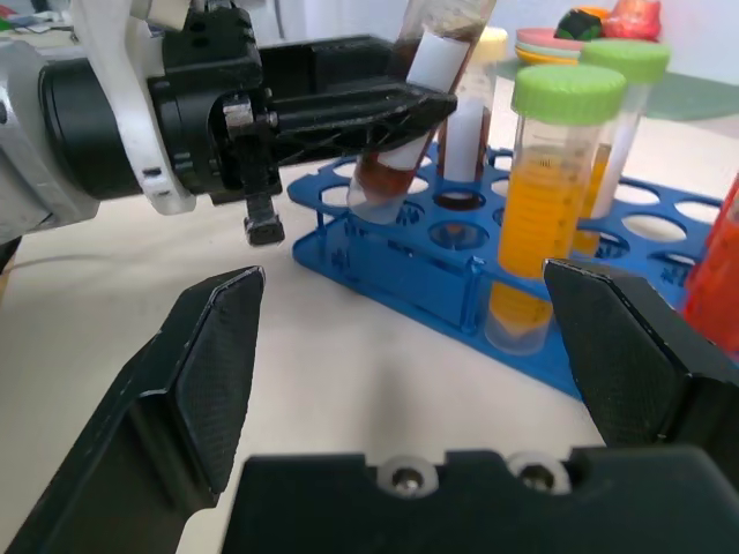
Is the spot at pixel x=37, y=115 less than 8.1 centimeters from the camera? no
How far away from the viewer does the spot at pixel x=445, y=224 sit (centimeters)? The spot at pixel x=445, y=224 sits about 21.7 centimeters away.
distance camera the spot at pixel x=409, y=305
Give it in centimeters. 22.3 centimeters, roughly.
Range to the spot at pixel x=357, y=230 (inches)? 8.7 inches from the camera.
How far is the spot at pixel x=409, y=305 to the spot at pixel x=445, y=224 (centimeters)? 4.2 centimeters or so.
